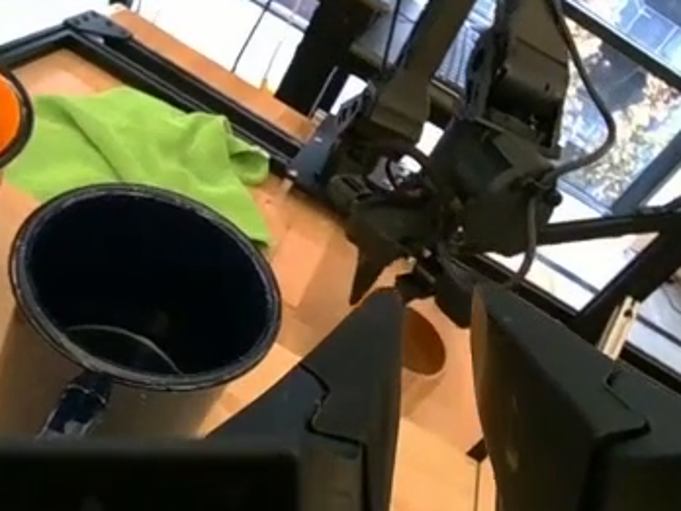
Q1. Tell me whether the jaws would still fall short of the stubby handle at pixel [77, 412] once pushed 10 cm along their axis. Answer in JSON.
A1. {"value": false}

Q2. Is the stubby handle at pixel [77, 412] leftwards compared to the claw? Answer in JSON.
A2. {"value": true}

